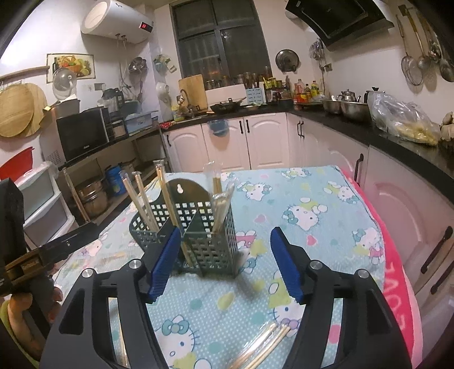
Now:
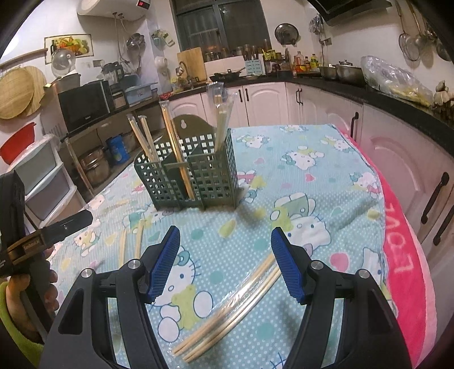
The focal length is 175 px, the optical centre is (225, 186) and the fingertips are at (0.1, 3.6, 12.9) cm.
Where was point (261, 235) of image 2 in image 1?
[258, 308]
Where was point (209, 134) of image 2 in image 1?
[207, 202]
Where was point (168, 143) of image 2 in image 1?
[165, 206]
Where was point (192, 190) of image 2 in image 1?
[190, 259]
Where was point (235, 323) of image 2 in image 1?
out of view
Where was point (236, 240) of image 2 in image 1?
[234, 313]
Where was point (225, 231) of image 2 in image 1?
[223, 304]
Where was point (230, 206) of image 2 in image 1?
[229, 275]
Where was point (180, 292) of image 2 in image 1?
[181, 358]
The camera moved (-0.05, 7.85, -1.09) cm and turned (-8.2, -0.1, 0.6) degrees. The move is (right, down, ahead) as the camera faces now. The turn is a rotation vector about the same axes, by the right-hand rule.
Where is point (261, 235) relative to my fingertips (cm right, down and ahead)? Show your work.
Match in image 1: (258, 308)
Lens distortion: too large to triangulate
Depth ≈ 24.2 cm
Right of the camera ≈ 5.1 cm
Down from the camera ≈ 7.0 cm
From the fingertips = (right, down, depth) − fingertips = (5.1, 7.0, 24.2) − (0.1, 3.6, 12.9) = (5.0, 3.4, 11.3) cm
Between the fingers? no
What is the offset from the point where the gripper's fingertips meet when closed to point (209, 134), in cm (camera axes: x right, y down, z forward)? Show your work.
Match in image 1: (207, 202)
Lens distortion: small
With the camera's turn undone = (207, 202) rotated by (8.2, 0.1, -0.6) degrees = (207, 177)
Parallax in y = 177 − 134 = 43 px
Pixels from centre = 177 − 186 = -9 px
Depth = (focal length × move down − pixels from centre × move ahead) ÷ parallax = (175 × 7.85 − (-9) × (-1.09)) ÷ 43 = (1373.75 − 9.81) ÷ 43 = 1363.94 ÷ 43 = 31.7 cm
Right of the camera ≈ -3.0 cm
Down from the camera ≈ -9.7 cm
From the fingertips = (right, down, depth) − fingertips = (-3.0, -9.7, 31.7) − (0.1, 3.6, 12.9) = (-3.1, -13.3, 18.8) cm
Between the fingers? no
